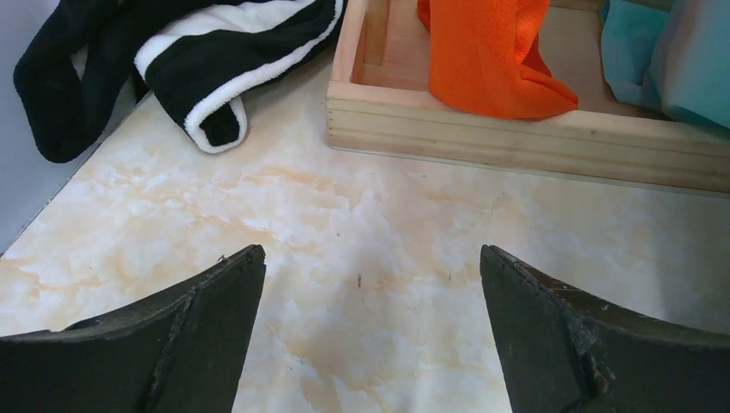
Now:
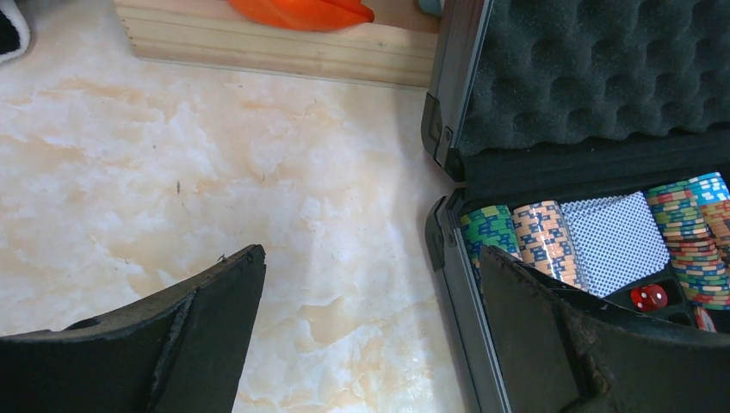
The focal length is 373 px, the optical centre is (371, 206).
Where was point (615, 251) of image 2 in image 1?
out of view
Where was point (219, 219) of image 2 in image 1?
[400, 322]
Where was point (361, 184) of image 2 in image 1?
hidden
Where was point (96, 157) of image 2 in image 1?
[284, 242]
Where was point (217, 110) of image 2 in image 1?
[400, 200]
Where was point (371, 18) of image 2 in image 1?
[576, 104]
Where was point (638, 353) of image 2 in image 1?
on the gripper
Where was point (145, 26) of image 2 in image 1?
[347, 117]
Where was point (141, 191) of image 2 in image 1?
[322, 281]
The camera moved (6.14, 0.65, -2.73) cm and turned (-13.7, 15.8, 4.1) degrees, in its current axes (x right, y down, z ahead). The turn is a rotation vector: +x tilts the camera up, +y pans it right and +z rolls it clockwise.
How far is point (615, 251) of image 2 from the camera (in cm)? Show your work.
In image 1: out of view, so can't triangulate
Estimated depth ≈ 30.0 cm
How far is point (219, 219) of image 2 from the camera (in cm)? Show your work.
In image 1: (400, 322)
Lens distortion: small
With the camera's turn undone = (400, 322) rotated by (13.7, -15.8, -4.1) degrees = (302, 231)
Parallax in x = 302 - 219 = 83 px
Pixels from centre = 302 - 371 = -69 px
Depth = (focal length × move right - pixels from centre × move ahead) / parallax = (373 × 6.14 - (-69) × (-2.73)) / 83 = (2290.22 - 188.37) / 83 = 2101.85 / 83 = 25.3 cm
